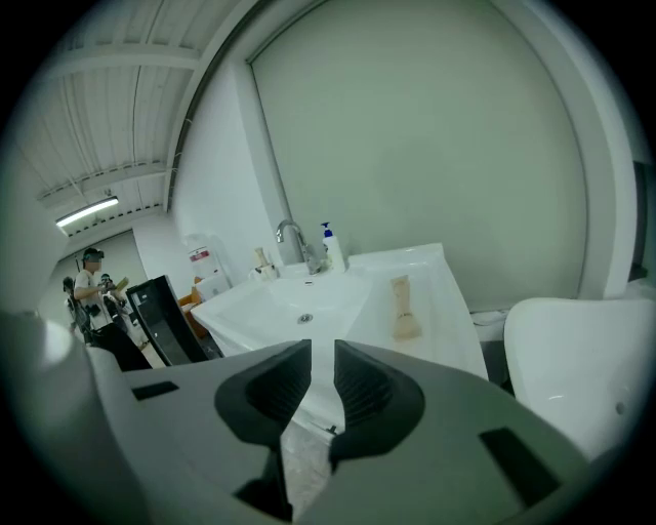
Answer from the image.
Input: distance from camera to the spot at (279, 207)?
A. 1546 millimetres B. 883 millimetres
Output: B. 883 millimetres
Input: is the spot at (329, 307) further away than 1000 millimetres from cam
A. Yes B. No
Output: B. No
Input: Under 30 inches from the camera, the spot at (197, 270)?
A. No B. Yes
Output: A. No
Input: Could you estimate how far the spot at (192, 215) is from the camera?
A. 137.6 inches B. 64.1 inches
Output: B. 64.1 inches
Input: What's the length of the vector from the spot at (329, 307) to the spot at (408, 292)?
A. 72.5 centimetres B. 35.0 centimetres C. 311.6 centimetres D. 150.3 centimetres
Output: B. 35.0 centimetres
